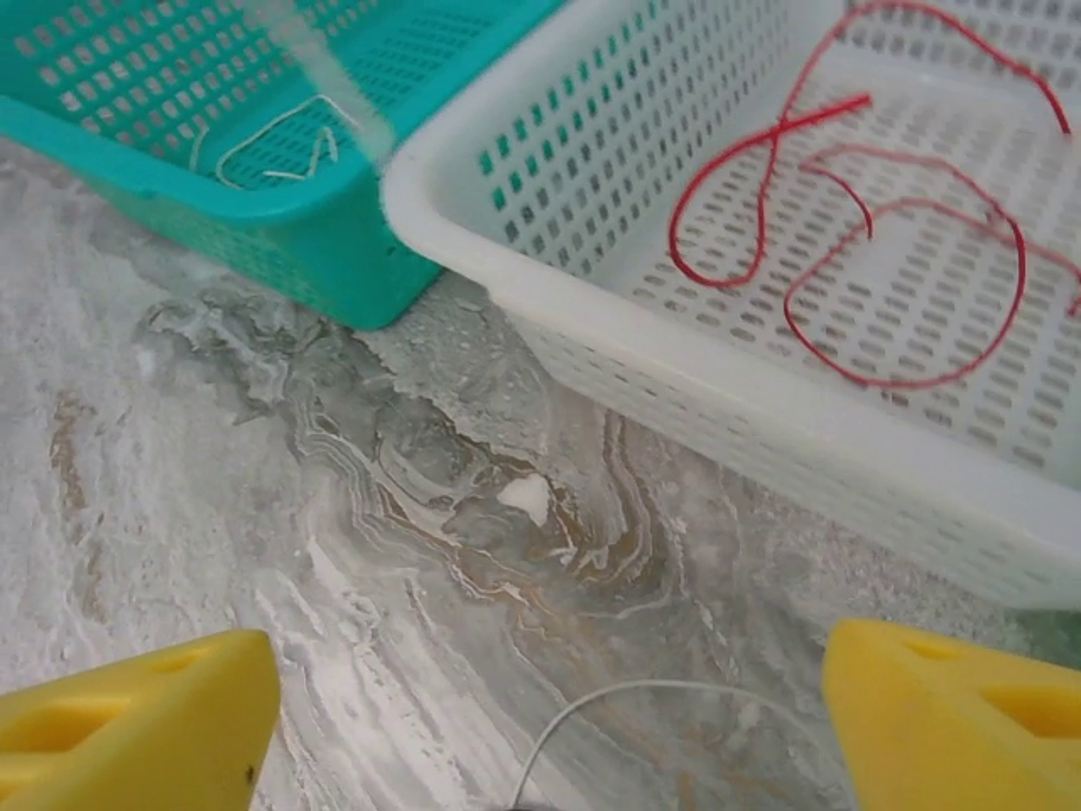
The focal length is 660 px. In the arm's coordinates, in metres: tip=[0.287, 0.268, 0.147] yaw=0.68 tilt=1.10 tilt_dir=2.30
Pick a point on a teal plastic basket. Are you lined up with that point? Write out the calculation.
Teal plastic basket: at (122, 88)
Where the gripper would land if lowered straight down: (593, 785)
Gap right in the picture ~ -0.234 m
Gap up in the picture ~ 0.326 m
Picture right, in the arm's axes = (cos(yaw), sin(yaw)) = (cos(0.68), sin(0.68)) = (0.778, 0.629)
Picture up, in the arm's axes = (-sin(yaw), cos(yaw)) = (-0.629, 0.778)
Move = gap right * picture right + gap up * picture up = -0.234 * (0.778, 0.629) + 0.326 * (-0.629, 0.778) = (-0.387, 0.106) m
New position = tip + move = (0.287, 0.268) + (-0.387, 0.106) = (-0.100, 0.374) m
Distance to move = sqrt((-0.387)**2 + 0.106**2) = 0.401 m
Lined up (within 0.02 m)? 0.401 >= 0.02, so no
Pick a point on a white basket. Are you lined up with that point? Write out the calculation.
White basket: at (537, 186)
Where the gripper would land if lowered straight down: (593, 785)
Gap right in the picture ~ -0.007 m
Gap up in the picture ~ 0.187 m
Picture right, in the arm's axes = (cos(yaw), sin(yaw)) = (cos(0.68), sin(0.68)) = (0.778, 0.629)
Picture up, in the arm's axes = (-sin(yaw), cos(yaw)) = (-0.629, 0.778)
Move = gap right * picture right + gap up * picture up = -0.007 * (0.778, 0.629) + 0.187 * (-0.629, 0.778) = (-0.123, 0.141) m
New position = tip + move = (0.287, 0.268) + (-0.123, 0.141) = (0.164, 0.409) m
Distance to move = sqrt((-0.123)**2 + 0.141**2) = 0.187 m
Lined up (within 0.02 m)? 0.187 >= 0.02, so no
